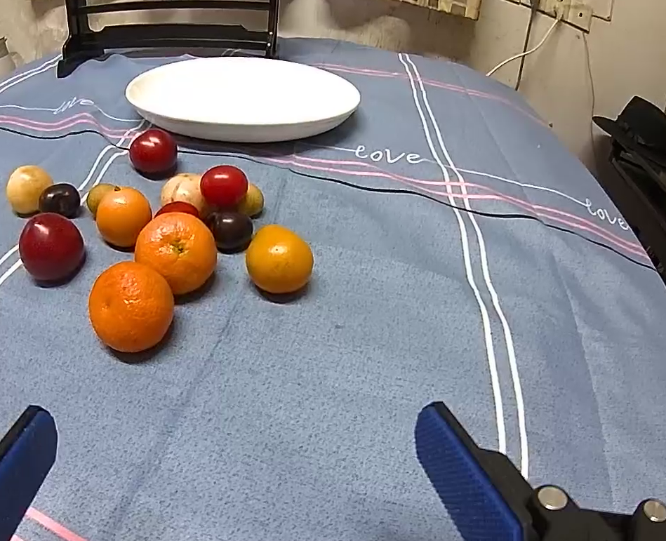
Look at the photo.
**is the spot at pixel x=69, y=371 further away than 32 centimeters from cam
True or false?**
False.

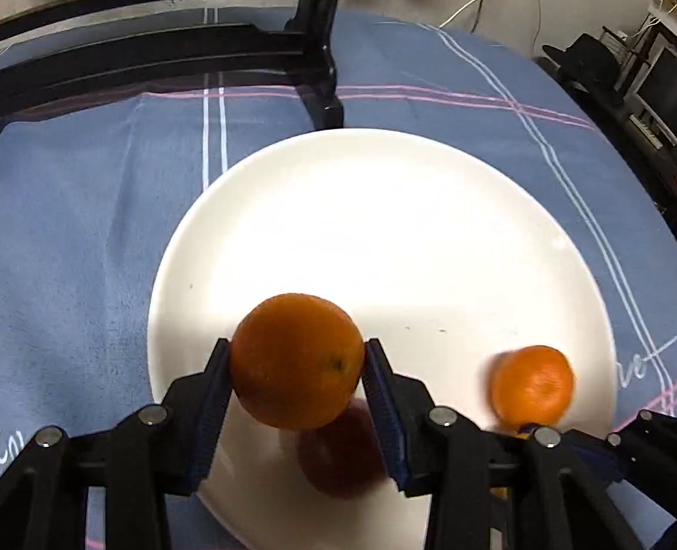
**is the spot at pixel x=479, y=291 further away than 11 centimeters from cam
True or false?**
True.

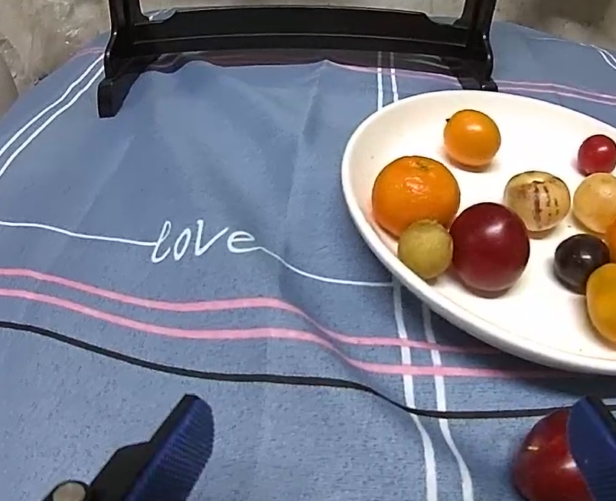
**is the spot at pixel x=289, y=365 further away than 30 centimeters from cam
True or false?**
False.

